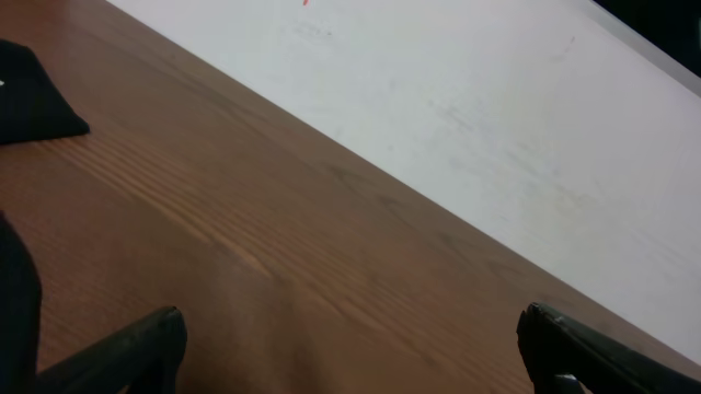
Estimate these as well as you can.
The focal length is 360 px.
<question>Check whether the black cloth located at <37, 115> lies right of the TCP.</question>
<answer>No</answer>
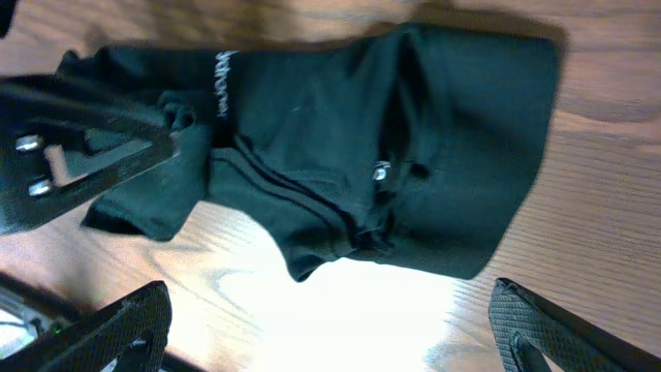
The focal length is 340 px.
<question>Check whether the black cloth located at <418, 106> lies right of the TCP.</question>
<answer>Yes</answer>
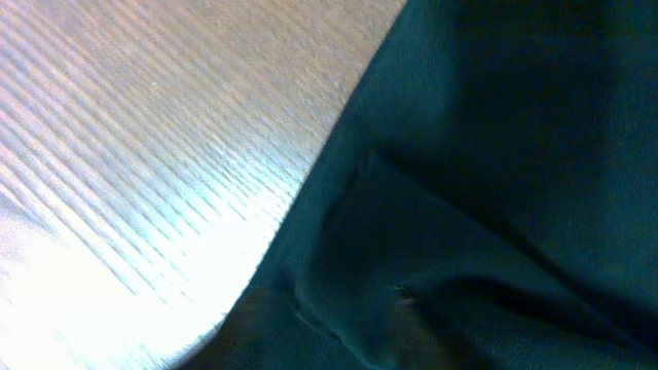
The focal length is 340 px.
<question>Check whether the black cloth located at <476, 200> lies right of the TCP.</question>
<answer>Yes</answer>
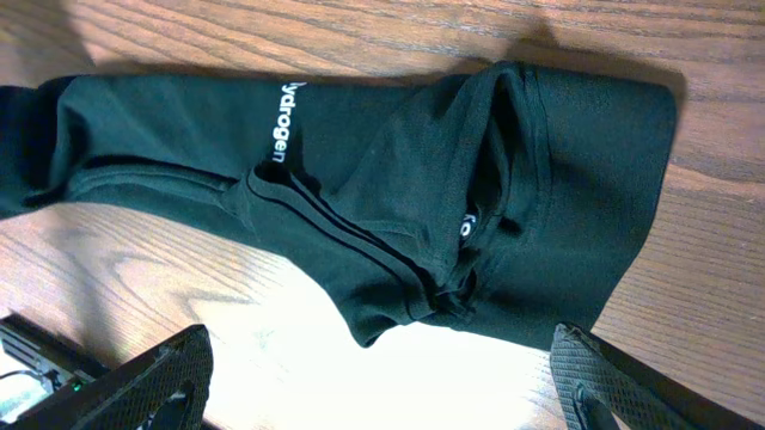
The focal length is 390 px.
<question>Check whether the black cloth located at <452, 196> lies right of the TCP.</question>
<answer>Yes</answer>
